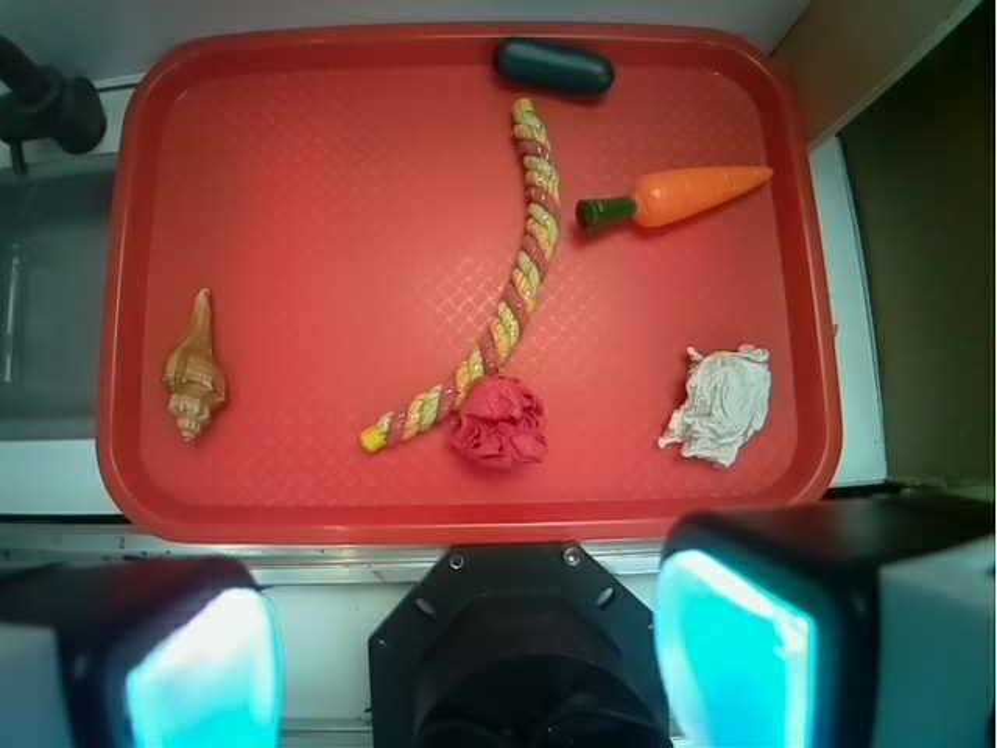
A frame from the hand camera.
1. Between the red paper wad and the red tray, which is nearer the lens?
the red paper wad
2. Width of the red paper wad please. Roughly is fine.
46mm
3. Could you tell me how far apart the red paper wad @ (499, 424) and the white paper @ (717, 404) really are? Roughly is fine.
117mm
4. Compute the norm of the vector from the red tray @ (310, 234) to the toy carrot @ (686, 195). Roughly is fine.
215mm
